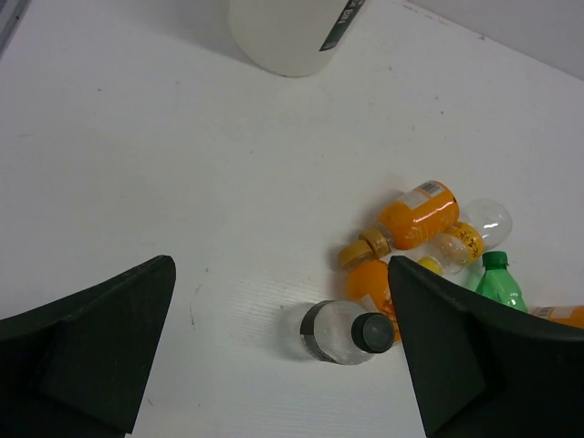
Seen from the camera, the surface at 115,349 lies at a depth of 103 millimeters.
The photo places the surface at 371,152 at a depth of 494 millimeters.
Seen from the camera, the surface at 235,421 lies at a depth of 348 millimeters.
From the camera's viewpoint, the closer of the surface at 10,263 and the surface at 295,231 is the surface at 10,263.
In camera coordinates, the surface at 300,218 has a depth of 433 millimeters.
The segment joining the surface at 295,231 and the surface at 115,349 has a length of 329 millimeters.
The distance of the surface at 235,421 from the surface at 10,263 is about 262 millimeters.
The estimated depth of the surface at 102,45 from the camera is 421 millimeters.
